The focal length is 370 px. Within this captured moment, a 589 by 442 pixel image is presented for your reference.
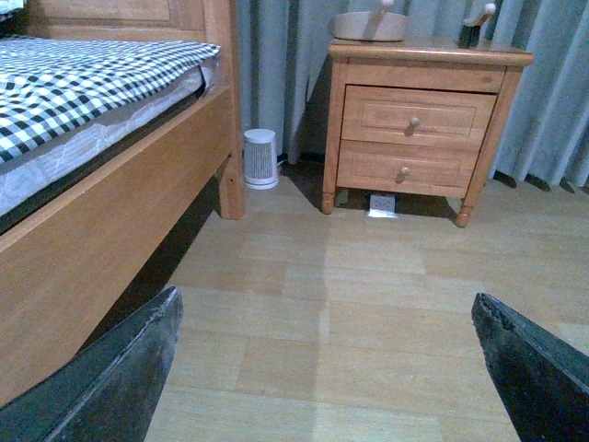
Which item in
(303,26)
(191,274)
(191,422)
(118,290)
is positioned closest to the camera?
(118,290)

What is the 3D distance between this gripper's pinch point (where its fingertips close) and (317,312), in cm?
73.5

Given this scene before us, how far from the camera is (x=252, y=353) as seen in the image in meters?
0.71

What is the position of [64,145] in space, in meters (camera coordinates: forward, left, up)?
(0.386, 0.243, 0.085)

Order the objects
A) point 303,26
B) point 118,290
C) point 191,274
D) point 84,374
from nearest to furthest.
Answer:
point 84,374 → point 118,290 → point 191,274 → point 303,26

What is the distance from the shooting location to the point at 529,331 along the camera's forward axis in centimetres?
8.0

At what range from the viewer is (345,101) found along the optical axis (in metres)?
1.01

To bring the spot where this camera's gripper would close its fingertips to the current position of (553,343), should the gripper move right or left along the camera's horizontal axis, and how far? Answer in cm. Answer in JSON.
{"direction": "right", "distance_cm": 4.6}

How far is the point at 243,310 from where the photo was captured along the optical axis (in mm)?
815

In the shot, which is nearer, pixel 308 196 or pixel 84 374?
pixel 84 374

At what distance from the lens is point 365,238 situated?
1078mm

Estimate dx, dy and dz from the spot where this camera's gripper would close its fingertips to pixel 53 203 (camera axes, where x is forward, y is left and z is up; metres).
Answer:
(0.268, 0.253, 0.045)

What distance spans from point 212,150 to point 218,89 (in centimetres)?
16.0

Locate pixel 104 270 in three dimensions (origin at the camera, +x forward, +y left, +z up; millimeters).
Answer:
(443, 230, -53)

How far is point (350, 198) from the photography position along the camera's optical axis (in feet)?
4.23

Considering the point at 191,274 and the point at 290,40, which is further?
the point at 290,40

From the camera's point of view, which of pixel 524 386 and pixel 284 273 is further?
pixel 284 273

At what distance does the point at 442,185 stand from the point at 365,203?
0.855ft

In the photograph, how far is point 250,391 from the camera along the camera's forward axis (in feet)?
2.11

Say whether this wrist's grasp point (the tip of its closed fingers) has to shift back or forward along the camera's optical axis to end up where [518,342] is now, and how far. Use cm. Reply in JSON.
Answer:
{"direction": "back", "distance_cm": 2.1}

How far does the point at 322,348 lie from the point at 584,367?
0.70 m

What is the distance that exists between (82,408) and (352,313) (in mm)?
790

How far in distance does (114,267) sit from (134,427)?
0.44 meters

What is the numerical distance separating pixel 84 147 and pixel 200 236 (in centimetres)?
65.5

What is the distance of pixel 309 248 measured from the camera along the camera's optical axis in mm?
1030

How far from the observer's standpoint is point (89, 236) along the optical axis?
16.09 inches

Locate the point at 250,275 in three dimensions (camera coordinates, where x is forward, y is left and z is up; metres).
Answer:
(0.919, 0.108, -0.124)
